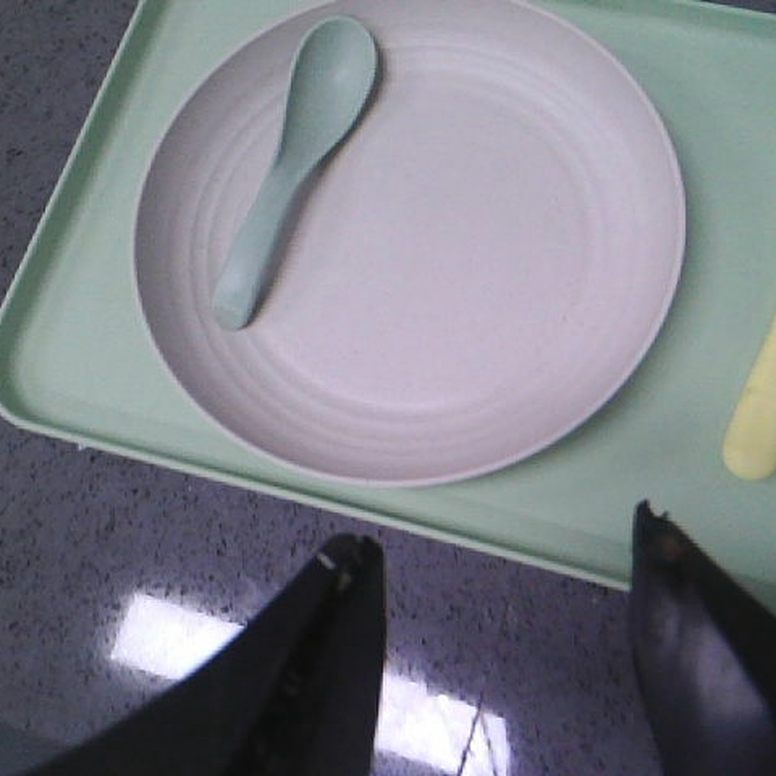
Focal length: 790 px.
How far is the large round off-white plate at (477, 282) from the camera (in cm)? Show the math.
Actual size ≈ 22.3 cm
Edge pixels: (136, 242), (683, 242)
Apparent size = 683 - 136 = 547 px
Depth = focal length * actual size / apparent size = 790 * 22.3 / 547 = 32.2 cm
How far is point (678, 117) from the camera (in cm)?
36.1
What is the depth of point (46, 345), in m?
0.35
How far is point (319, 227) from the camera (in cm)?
35.4
